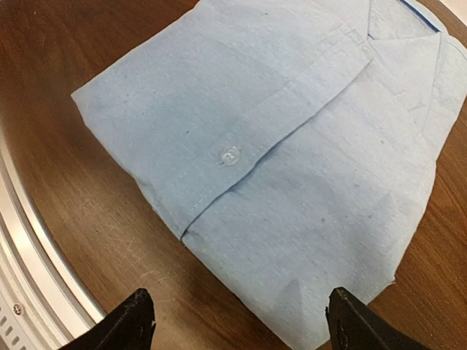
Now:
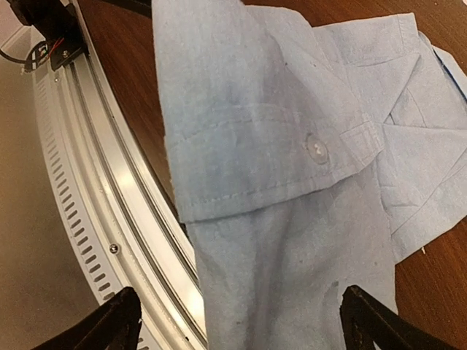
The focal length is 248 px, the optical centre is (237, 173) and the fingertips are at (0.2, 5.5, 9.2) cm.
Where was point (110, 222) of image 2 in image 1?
[11, 281]
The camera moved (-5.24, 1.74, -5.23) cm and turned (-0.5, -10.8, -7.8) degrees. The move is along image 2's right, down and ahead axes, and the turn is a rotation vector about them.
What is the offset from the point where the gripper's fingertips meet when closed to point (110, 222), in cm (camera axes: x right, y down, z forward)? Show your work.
Same point in image 1: (11, 281)
Lens distortion: too large to triangulate
Depth by eye ≈ 23.2 cm
Right of the camera ≈ -13.2 cm
Down from the camera ≈ 5.1 cm
Offset = (right, down, depth) − fingertips = (-13.2, 5.1, 23.2) − (0.2, 5.5, 9.2) = (-13.4, -0.4, 14.0) cm
Between the fingers? no
